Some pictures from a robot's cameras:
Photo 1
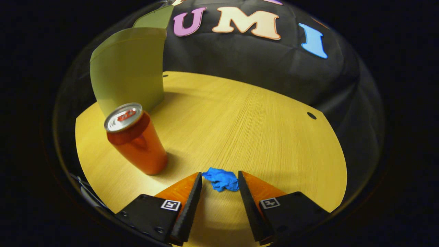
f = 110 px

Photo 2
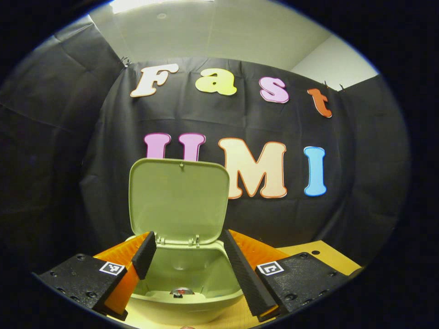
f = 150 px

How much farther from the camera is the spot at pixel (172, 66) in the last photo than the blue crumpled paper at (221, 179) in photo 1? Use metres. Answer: 0.536 m
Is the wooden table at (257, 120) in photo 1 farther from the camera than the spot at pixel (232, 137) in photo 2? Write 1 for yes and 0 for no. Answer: 0
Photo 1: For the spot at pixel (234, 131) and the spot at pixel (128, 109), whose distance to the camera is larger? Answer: The spot at pixel (234, 131)
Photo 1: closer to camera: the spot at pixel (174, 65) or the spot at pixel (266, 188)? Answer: The spot at pixel (266, 188)
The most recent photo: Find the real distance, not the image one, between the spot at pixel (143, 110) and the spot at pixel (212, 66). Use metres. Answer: 0.522 m
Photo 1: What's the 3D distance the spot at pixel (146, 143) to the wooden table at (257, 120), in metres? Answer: 0.259 m
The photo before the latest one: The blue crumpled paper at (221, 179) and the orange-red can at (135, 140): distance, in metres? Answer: 0.122 m
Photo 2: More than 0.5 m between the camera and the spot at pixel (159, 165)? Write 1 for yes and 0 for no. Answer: 0
